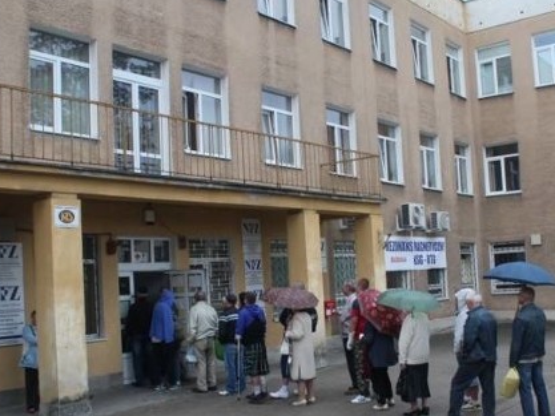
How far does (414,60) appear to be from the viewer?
72.6 ft

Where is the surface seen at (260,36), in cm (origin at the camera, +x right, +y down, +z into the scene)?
(-36, -363, 1599)

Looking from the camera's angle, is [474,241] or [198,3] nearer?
[198,3]

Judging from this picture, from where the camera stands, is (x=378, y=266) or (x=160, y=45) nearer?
(x=160, y=45)

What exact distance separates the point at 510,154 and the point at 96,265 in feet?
52.3

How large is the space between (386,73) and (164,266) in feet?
30.3

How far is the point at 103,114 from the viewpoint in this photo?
12.6m

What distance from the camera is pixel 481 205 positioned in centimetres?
2463

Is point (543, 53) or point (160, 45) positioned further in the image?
point (543, 53)

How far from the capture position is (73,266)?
10725mm

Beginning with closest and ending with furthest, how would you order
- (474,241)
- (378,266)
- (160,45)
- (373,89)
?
(160,45) < (378,266) < (373,89) < (474,241)

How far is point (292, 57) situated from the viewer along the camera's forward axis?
16851 mm

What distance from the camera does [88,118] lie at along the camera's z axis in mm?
12530

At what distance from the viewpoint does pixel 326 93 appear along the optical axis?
1789 cm

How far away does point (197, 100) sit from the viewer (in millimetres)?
14598

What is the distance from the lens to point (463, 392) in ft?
29.4

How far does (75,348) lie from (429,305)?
4.95 m

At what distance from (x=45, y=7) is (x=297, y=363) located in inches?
267

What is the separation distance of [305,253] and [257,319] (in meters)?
3.35

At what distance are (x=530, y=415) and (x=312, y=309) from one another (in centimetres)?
362

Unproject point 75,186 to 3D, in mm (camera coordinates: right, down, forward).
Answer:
(-2859, -298, 10794)

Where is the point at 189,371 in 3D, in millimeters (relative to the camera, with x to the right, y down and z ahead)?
(-1603, 2993, 13686)

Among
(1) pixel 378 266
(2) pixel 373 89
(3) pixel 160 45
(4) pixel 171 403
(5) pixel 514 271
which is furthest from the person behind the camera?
(2) pixel 373 89
